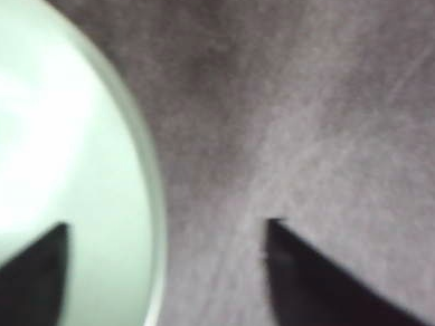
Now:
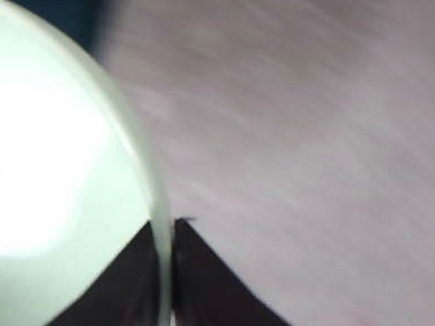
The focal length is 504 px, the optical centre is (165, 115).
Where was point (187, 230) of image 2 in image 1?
on the gripper
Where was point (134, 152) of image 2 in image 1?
moved
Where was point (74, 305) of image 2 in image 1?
on the gripper
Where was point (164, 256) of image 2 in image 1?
on the gripper
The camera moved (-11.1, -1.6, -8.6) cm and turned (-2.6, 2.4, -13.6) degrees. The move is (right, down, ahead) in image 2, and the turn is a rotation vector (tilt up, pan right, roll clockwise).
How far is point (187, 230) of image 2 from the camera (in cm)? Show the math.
Same point in image 1: it moves with the camera, so can't triangulate
Depth ≈ 11.9 cm
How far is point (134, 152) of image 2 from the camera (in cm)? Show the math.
Same point in image 1: it moved, so can't triangulate
Depth ≈ 10.6 cm
